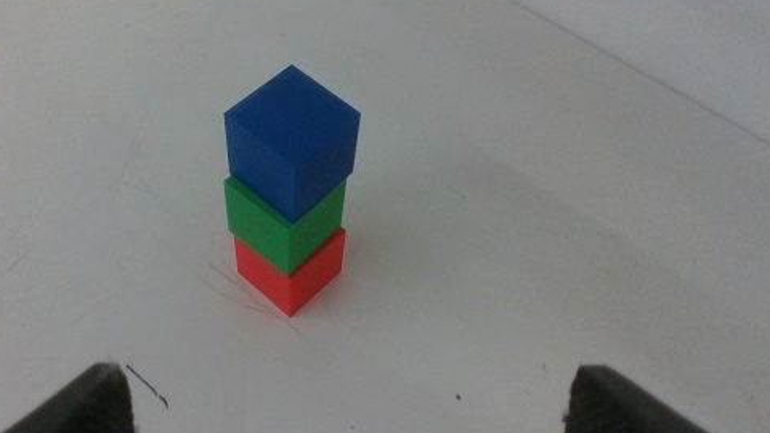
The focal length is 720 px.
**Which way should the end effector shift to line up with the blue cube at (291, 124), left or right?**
left

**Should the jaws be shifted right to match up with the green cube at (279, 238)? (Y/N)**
N

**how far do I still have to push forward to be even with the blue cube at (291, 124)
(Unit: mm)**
259 millimetres

